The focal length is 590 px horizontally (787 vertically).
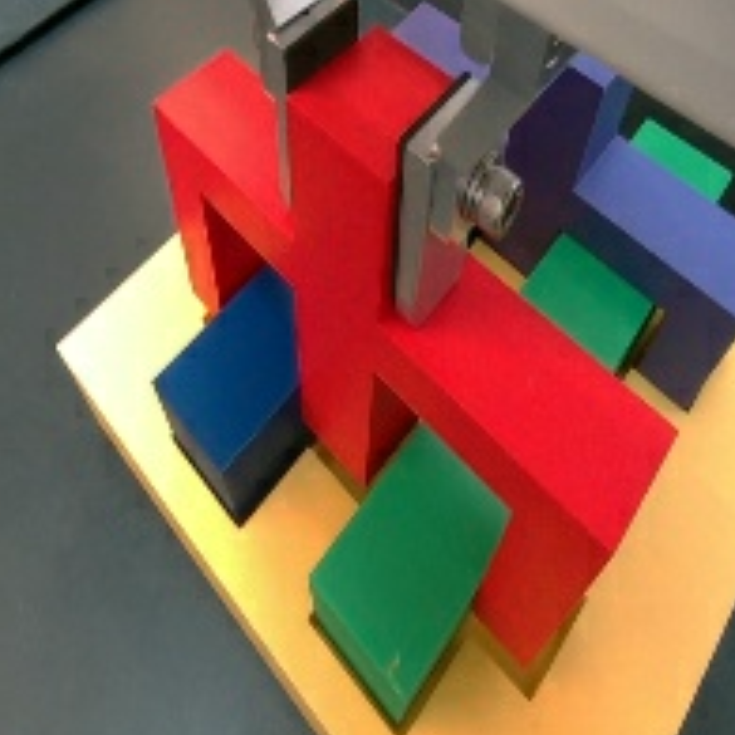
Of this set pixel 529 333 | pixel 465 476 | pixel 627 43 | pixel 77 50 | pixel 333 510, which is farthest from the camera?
pixel 77 50

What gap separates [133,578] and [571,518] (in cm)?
19.3

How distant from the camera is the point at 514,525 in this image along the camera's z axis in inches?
5.52

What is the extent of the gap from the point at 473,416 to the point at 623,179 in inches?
4.73

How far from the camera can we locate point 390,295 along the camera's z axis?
5.37 inches

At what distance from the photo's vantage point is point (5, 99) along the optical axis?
368mm

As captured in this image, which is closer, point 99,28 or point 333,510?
point 333,510

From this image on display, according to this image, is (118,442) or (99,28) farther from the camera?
(99,28)

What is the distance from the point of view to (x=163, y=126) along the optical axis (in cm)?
17.5

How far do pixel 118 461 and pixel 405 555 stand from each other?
16.0 cm

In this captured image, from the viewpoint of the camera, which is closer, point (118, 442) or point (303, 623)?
point (303, 623)

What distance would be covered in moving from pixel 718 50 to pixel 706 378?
16.8 cm

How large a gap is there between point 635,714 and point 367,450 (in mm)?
99

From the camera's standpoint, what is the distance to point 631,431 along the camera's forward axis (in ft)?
0.43

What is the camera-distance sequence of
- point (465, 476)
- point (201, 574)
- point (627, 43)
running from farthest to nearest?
point (201, 574), point (465, 476), point (627, 43)

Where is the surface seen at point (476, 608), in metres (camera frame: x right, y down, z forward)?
(0.033, 0.055, 0.179)

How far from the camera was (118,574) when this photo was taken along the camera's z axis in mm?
247

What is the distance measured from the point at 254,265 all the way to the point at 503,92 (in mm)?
131

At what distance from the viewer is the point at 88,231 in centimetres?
32.3

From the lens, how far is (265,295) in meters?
0.21

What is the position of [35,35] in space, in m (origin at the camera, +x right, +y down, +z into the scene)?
(-0.233, -0.175, 0.396)

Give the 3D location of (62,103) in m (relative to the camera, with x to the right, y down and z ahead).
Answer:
(-0.197, -0.128, 0.366)

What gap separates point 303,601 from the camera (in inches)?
7.53
